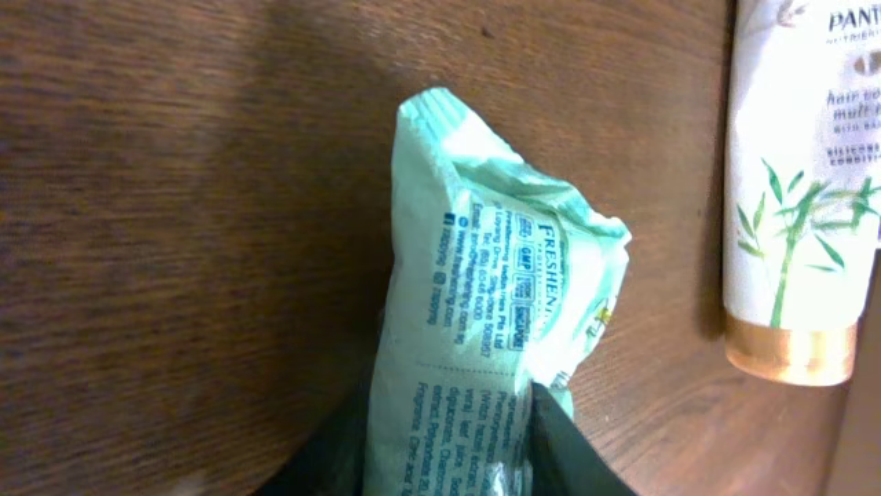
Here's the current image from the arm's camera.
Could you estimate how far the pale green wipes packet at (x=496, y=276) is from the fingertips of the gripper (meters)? 0.037 m
